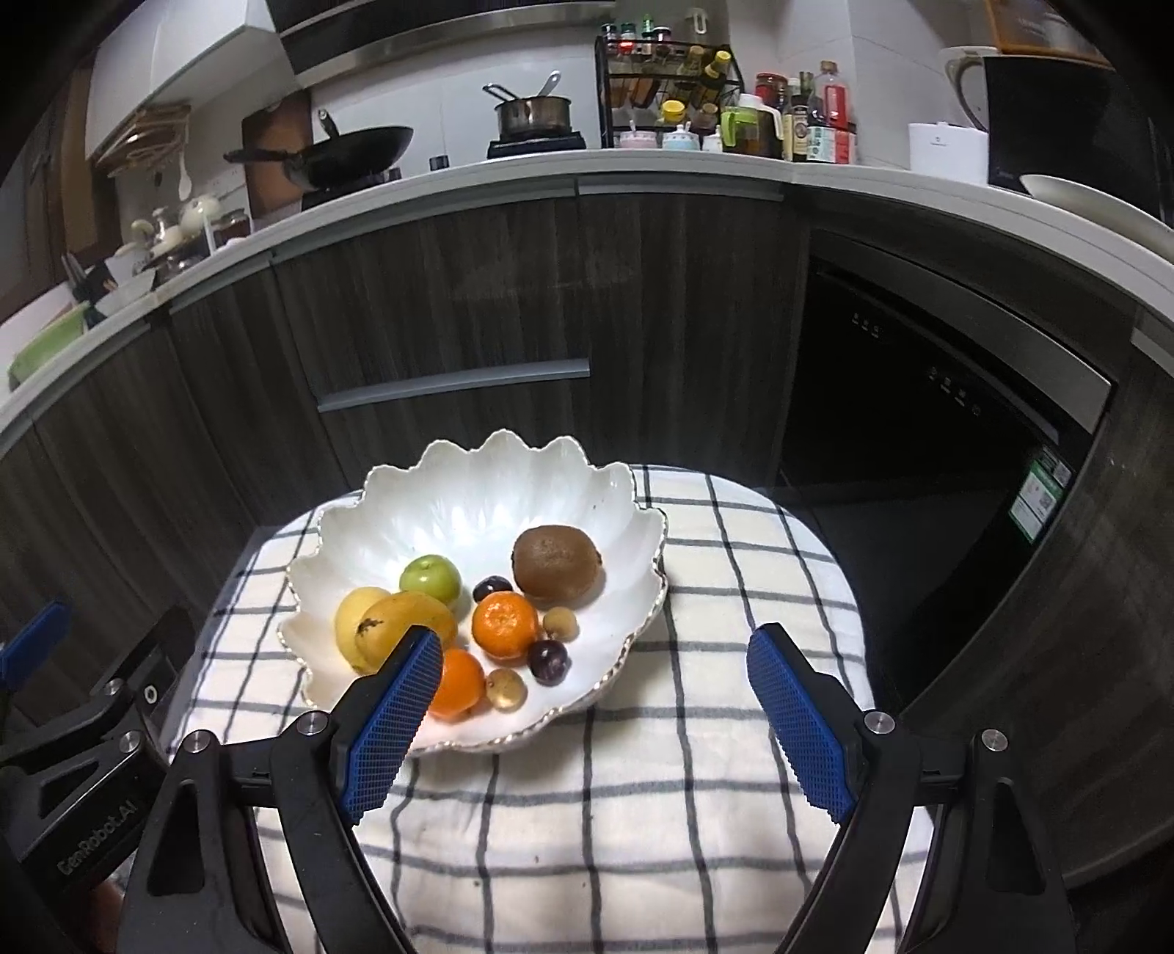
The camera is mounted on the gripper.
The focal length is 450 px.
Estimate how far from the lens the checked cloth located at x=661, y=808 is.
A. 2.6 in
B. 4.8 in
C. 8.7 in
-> C
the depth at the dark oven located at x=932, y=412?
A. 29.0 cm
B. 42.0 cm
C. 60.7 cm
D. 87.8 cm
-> B
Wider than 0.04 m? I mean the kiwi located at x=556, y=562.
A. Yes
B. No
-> A
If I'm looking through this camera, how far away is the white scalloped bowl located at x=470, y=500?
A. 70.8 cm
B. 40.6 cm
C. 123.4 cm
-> B
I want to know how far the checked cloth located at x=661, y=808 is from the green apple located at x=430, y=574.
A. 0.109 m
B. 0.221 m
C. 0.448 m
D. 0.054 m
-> B
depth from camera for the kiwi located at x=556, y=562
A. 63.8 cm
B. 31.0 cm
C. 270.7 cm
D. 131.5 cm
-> B
